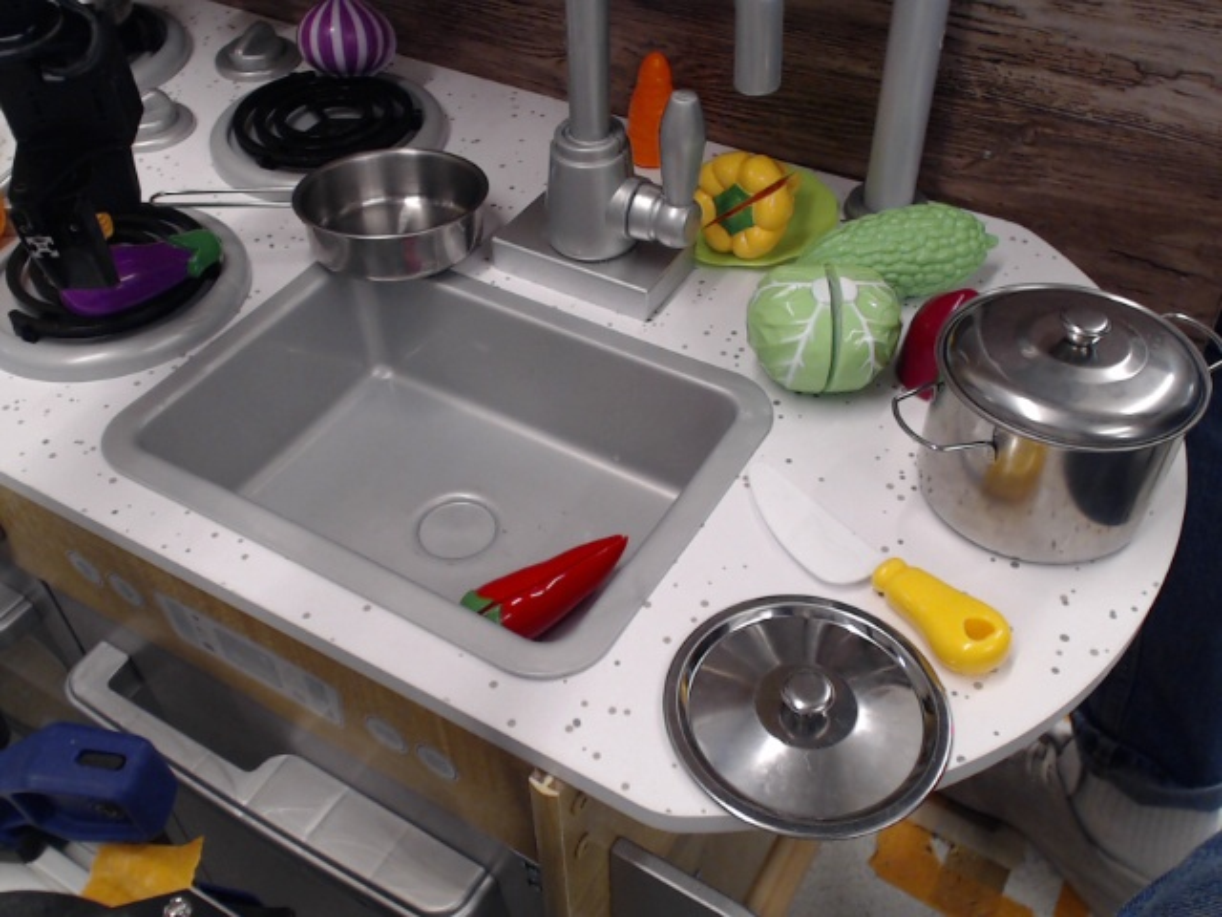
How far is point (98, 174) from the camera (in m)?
0.536
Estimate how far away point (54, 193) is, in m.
0.470
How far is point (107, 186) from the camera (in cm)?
54.1
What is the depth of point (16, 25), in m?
0.438
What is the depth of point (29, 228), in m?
0.471
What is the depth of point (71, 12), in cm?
45.5
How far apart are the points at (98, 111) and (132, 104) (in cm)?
2.0
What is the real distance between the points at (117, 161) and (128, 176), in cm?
0.9
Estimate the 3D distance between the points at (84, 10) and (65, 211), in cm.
7.8
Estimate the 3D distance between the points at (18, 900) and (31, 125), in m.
0.324
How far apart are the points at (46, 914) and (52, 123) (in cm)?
32.7
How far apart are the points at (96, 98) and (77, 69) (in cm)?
1.3
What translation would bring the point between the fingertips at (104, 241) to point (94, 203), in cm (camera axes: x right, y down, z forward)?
-1.2, -2.1, 1.7
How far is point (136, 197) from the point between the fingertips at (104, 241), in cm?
3.0
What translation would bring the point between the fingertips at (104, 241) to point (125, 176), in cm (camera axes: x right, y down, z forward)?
0.7, -3.1, 0.7
